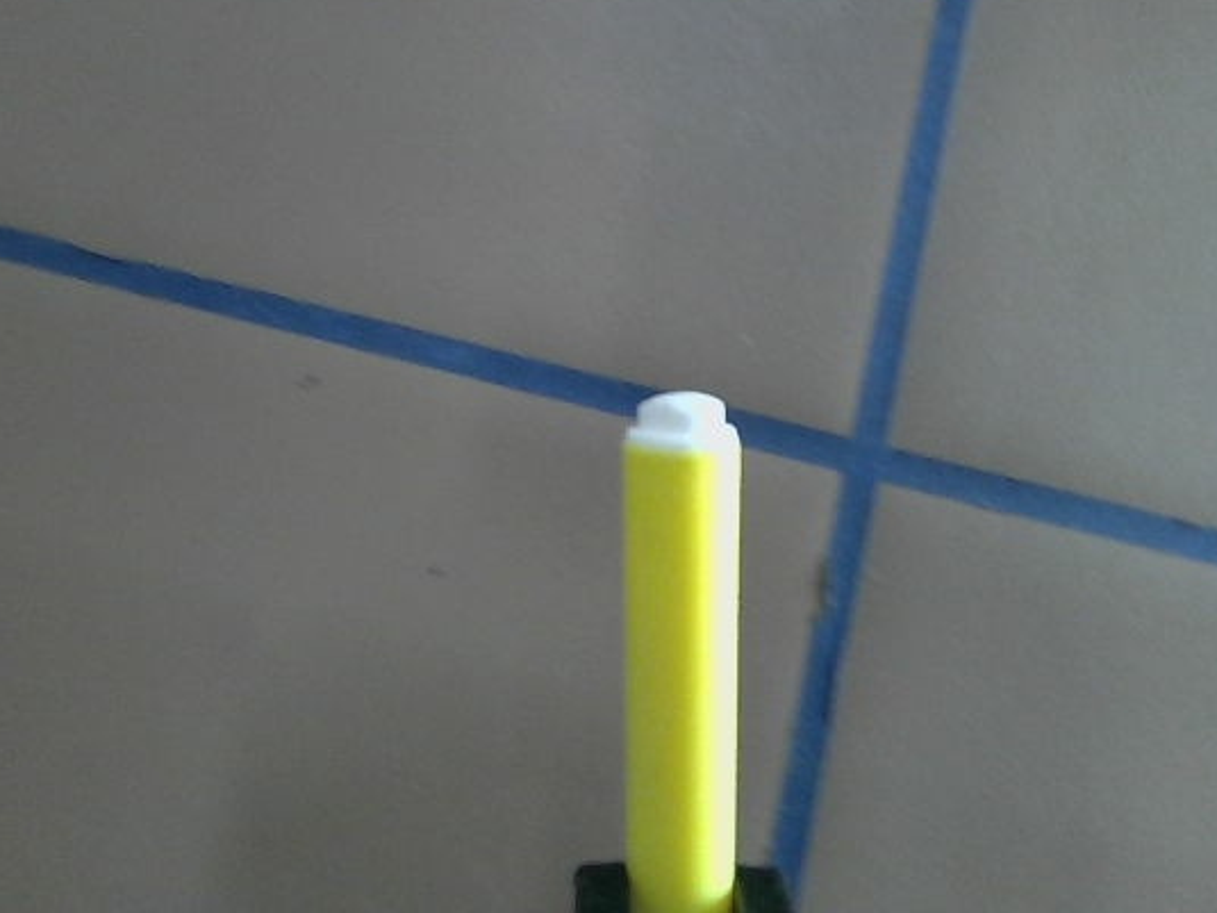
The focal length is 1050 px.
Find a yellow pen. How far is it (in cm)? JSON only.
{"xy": [681, 447], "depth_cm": 12.5}
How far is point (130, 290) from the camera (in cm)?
31.2
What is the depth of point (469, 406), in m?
0.303
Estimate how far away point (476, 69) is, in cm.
32.2
